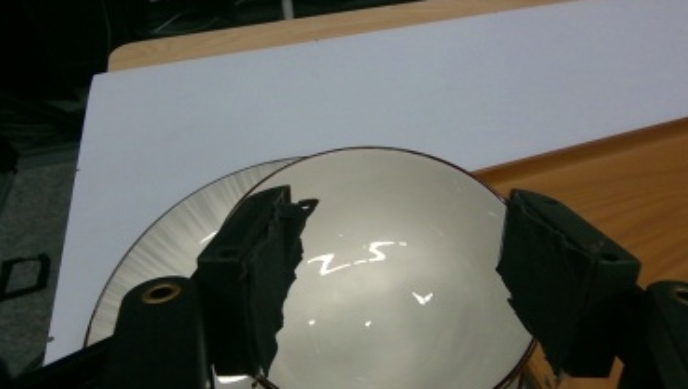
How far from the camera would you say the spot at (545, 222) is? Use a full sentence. The estimated depth of the spot at (545, 222) from the camera is 8.2 centimetres.
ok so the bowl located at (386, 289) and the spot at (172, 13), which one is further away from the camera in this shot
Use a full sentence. When the bowl located at (386, 289) and the spot at (172, 13) are compared by camera distance, the farther is the spot at (172, 13).
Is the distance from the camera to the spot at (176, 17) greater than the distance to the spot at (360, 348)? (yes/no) yes
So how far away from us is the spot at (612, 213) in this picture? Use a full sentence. From where the picture was taken, the spot at (612, 213) is about 23.7 centimetres away.
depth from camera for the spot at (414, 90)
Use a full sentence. The distance between the lens and the spot at (414, 90) is 33.7 centimetres.
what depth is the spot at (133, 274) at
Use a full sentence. Relative to the camera, the spot at (133, 274) sits at a depth of 19.1 centimetres.
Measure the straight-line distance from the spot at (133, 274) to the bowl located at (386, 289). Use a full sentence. The spot at (133, 274) and the bowl located at (386, 289) are 12.1 centimetres apart.
